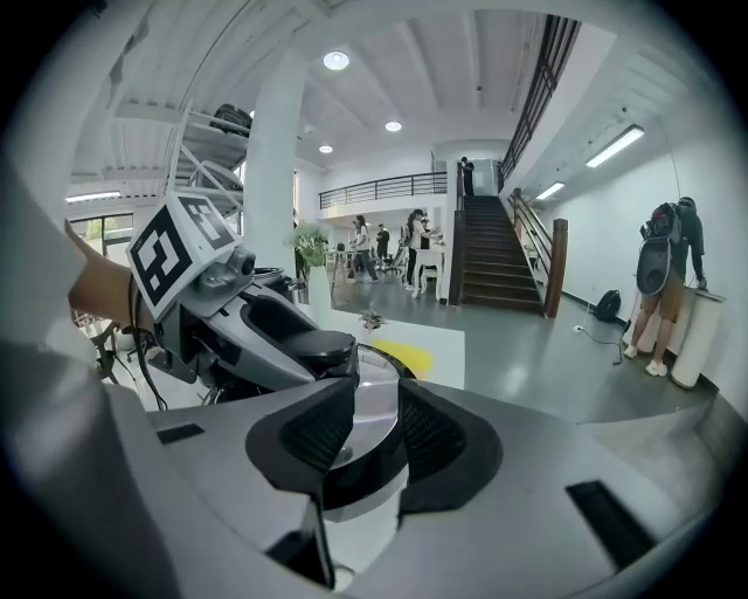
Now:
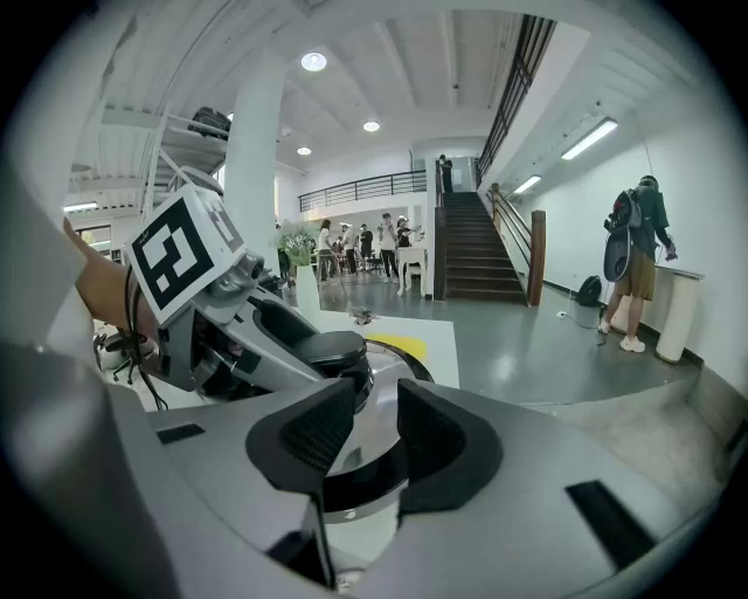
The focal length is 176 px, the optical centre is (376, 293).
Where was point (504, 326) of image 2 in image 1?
[518, 337]
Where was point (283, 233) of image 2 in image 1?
[298, 233]
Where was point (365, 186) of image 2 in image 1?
[385, 186]
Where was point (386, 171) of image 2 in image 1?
[407, 171]
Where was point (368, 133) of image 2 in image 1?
[390, 133]
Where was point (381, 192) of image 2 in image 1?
[401, 192]
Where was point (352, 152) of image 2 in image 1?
[373, 152]
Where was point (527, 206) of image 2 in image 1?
[549, 213]
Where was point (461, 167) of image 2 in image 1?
[482, 170]
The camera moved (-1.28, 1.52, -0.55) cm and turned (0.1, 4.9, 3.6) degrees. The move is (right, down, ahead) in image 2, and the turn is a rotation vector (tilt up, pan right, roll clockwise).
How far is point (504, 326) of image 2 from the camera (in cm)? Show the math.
Same point in image 1: (518, 337)
Lens distortion: too large to triangulate
Depth by eye ≈ 157.0 cm
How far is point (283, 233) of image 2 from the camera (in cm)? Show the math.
Same point in image 1: (298, 233)
Lens distortion: too large to triangulate
Depth by eye ≈ 47.4 cm
